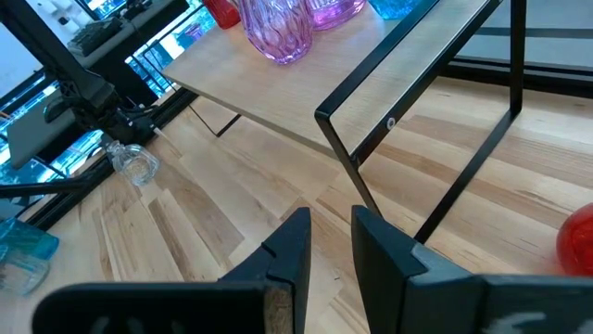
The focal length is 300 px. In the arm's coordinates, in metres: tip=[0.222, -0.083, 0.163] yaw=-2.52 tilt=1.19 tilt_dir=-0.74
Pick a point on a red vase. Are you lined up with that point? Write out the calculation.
Red vase: pixel (575, 233)
Where the gripper would land if it went straight down: below the image
Error right in the image ≈ 0.114 m
Error up in the image ≈ 0.045 m
Image right, in the arm's axes = (cos(yaw), sin(yaw)) = (cos(-2.52), sin(-2.52)) = (-0.813, -0.582)
Image up, in the arm's axes = (-sin(yaw), cos(yaw)) = (0.582, -0.813)
Move = error right × image right + error up × image up = 0.114 × (-0.813, -0.582) + 0.045 × (0.582, -0.813) = (-0.066, -0.103) m
Target = tip + move = (0.222, -0.083) + (-0.066, -0.103) = (0.156, -0.186) m
Distance to move = √((-0.066)² + (-0.103)²) = 0.122 m
Lined up (within 0.02 m)? 0.122 ≥ 0.02, so no
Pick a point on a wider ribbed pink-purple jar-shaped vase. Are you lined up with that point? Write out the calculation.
Wider ribbed pink-purple jar-shaped vase: pixel (276, 19)
Where the gripper would land if it went straight down: below the image
Error right in the image ≈ -0.027 m
Error up in the image ≈ 0.189 m
Image right, in the arm's axes = (cos(yaw), sin(yaw)) = (cos(-2.52), sin(-2.52)) = (-0.813, -0.582)
Image up, in the arm's axes = (-sin(yaw), cos(yaw)) = (0.582, -0.813)
Move = error right × image right + error up × image up = -0.027 × (-0.813, -0.582) + 0.189 × (0.582, -0.813) = (0.132, -0.138) m
Target = tip + move = (0.222, -0.083) + (0.132, -0.138) = (0.354, -0.221) m
Distance to move = √(0.132² + (-0.138)²) = 0.191 m
Lined up (within 0.02 m)? 0.191 ≥ 0.02, so no
